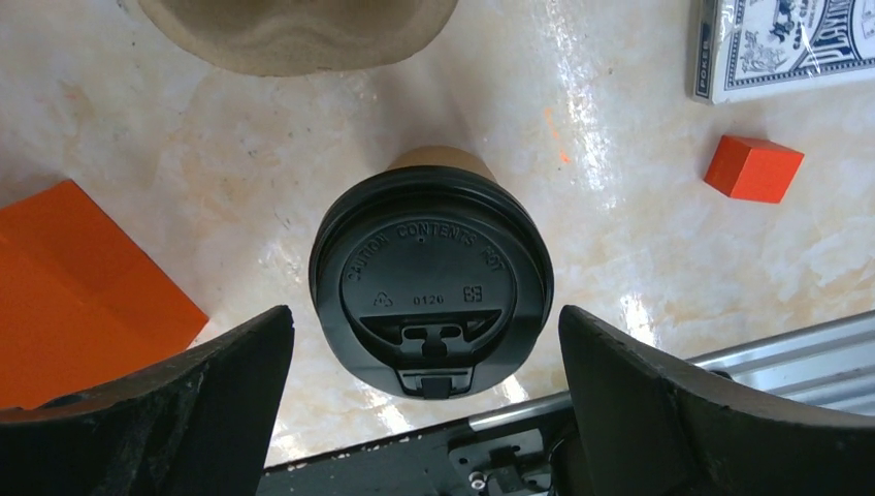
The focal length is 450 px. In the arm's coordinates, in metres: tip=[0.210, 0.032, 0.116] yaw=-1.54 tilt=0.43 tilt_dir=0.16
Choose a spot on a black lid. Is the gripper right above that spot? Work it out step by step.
Black lid: at (432, 269)
Where the gripper would land: (427, 304)
Error right in the image ≈ 0.002 m
Error up in the image ≈ 0.015 m
Image right, in the arm's axes = (cos(yaw), sin(yaw)) = (cos(-1.54), sin(-1.54)) = (0.031, -1.000)
Image up, in the arm's axes = (-sin(yaw), cos(yaw)) = (1.000, 0.031)
Move = error right × image right + error up × image up = 0.002 × (0.031, -1.000) + 0.015 × (1.000, 0.031) = (0.015, -0.002) m
Target = tip + move = (0.210, 0.032) + (0.015, -0.002) = (0.225, 0.030) m
Distance to move = √(0.015² + (-0.002)²) = 0.015 m
Lined up (within 0.02 m)? 0.015 < 0.02, so yes
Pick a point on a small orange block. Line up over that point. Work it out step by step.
Small orange block: at (754, 165)
Where the gripper would land: (427, 304)
Error right in the image ≈ 0.146 m
Error up in the image ≈ 0.033 m
Image right, in the arm's axes = (cos(yaw), sin(yaw)) = (cos(-1.54), sin(-1.54)) = (0.031, -1.000)
Image up, in the arm's axes = (-sin(yaw), cos(yaw)) = (1.000, 0.031)
Move = error right × image right + error up × image up = 0.146 × (0.031, -1.000) + 0.033 × (1.000, 0.031) = (0.038, -0.145) m
Target = tip + move = (0.210, 0.032) + (0.038, -0.145) = (0.248, -0.113) m
Distance to move = √(0.038² + (-0.145)²) = 0.150 m
Lined up before moving (within 0.02 m)? 0.150 ≥ 0.02, so no
